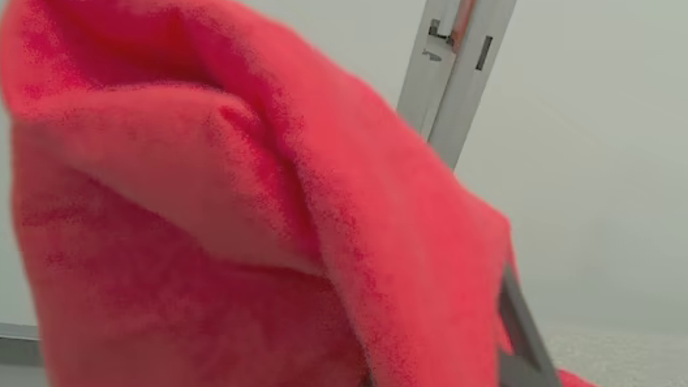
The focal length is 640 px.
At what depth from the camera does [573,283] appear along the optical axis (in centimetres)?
77.2

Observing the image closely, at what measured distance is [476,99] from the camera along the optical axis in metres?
0.645

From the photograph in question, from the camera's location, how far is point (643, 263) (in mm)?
764

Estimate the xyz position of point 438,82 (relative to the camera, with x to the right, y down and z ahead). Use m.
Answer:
(0.096, -0.111, 0.640)

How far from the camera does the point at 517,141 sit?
670 mm

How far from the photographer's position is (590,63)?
63.1 centimetres

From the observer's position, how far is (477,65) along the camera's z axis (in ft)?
2.065

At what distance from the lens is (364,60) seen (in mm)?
619

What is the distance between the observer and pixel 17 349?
2.608 feet

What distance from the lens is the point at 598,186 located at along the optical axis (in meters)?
0.703
